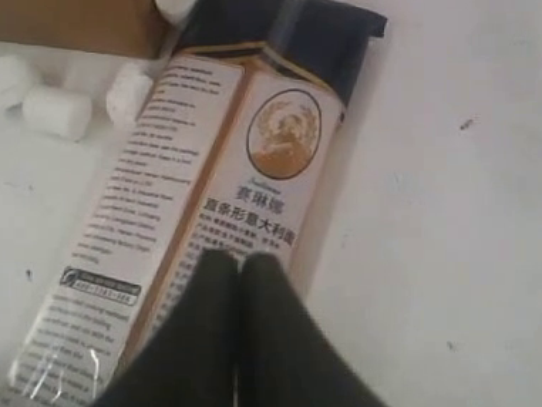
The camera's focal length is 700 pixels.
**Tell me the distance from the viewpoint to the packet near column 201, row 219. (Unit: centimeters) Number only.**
28.5

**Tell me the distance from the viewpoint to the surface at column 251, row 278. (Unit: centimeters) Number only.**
10.7

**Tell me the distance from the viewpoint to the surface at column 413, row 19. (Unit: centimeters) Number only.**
35.0

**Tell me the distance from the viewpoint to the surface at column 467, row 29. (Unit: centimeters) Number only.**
34.4

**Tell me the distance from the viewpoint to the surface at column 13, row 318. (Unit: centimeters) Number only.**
30.7

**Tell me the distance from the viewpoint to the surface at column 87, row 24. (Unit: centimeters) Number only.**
33.7

